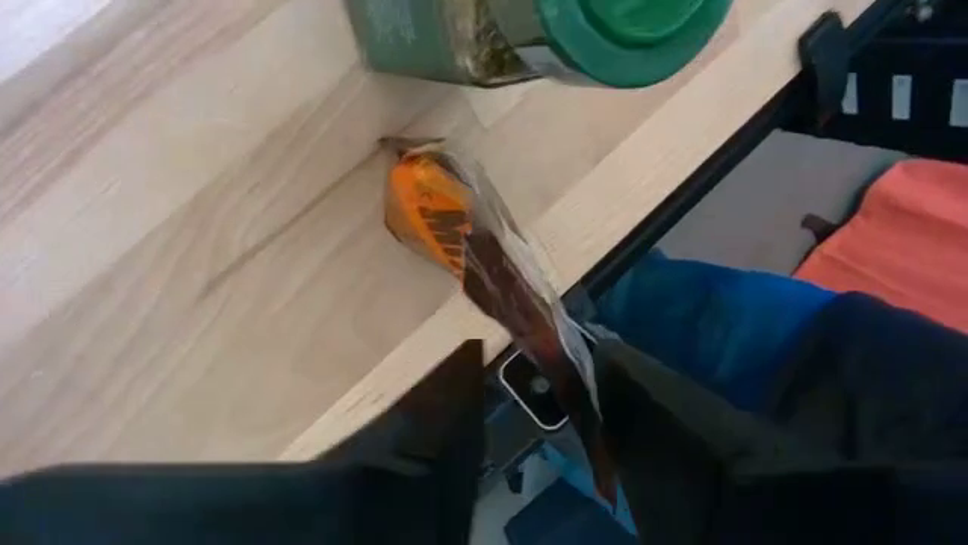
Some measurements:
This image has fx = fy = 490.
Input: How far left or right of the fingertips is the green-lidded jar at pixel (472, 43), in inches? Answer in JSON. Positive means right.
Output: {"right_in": -0.5}
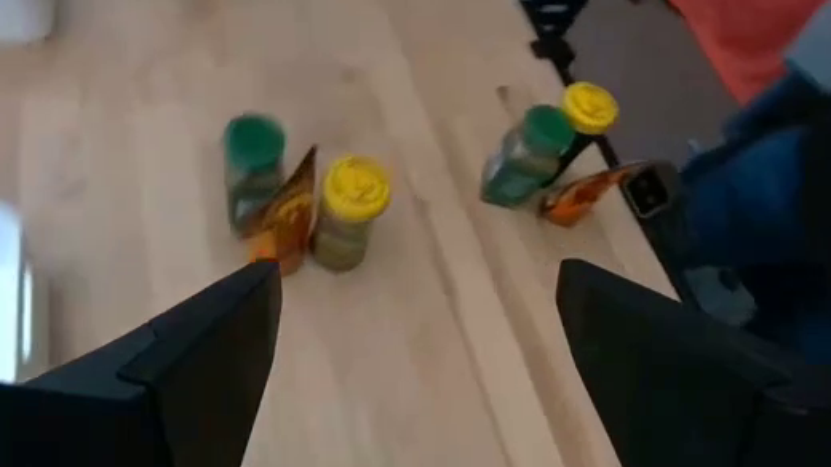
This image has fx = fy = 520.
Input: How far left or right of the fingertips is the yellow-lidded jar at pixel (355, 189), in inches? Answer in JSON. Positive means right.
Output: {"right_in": -1.0}
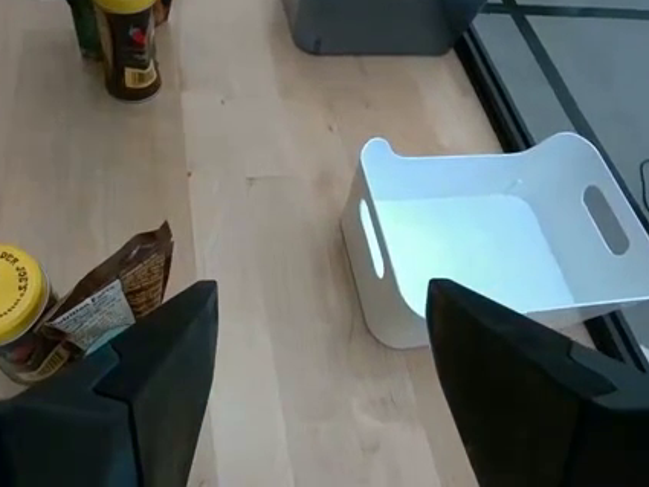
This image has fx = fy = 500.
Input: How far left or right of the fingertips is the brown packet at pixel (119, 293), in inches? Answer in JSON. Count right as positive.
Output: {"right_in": -3.5}
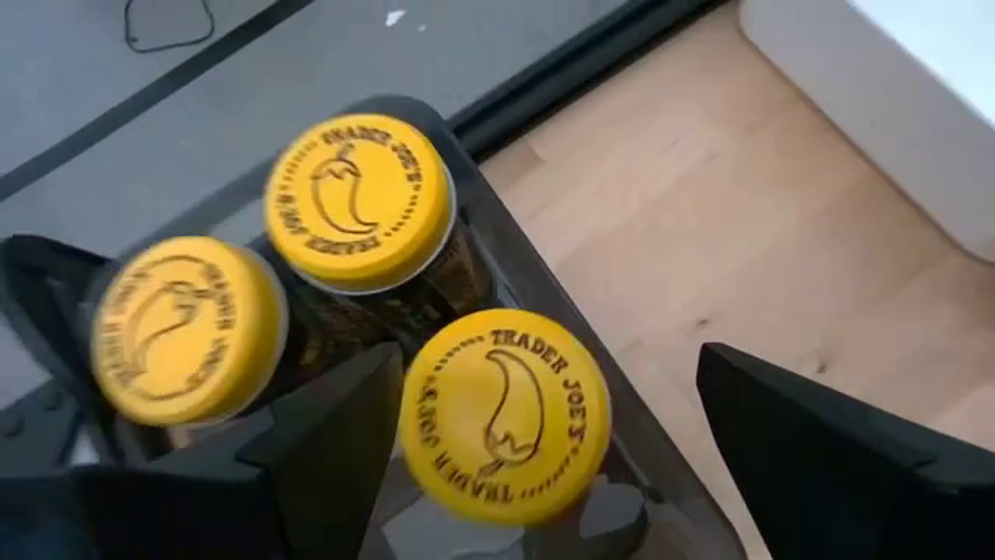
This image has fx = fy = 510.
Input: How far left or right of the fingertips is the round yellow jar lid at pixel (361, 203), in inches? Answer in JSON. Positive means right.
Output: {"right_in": -1.8}
